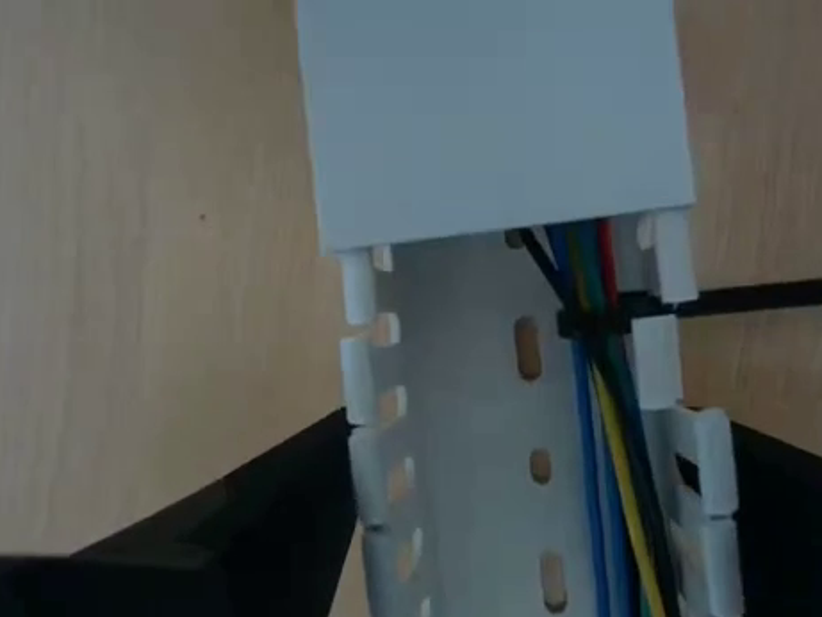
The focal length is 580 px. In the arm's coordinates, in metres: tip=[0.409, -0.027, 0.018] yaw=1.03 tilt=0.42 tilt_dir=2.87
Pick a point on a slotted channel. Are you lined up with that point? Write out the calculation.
Slotted channel: pixel (523, 446)
Spot straight below the gripper: (529, 419)
Error right in the picture ≈ -0.001 m
Error up in the picture ≈ -0.005 m
Picture right, in the arm's axes = (cos(yaw), sin(yaw)) = (cos(1.03), sin(1.03)) = (0.515, 0.857)
Picture up, in the arm's axes = (-sin(yaw), cos(yaw)) = (-0.857, 0.515)
Move = error right × picture right + error up × picture up = -0.001 × (0.515, 0.857) + (-0.005) × (-0.857, 0.515) = (0.004, -0.003) m
Goal = tip + move = (0.409, -0.027) + (0.004, -0.003) = (0.413, -0.030) m
Distance to move = √(0.004² + (-0.003)²) = 0.005 m
Lined up (within 0.02 m)? 0.005 < 0.02, so yes
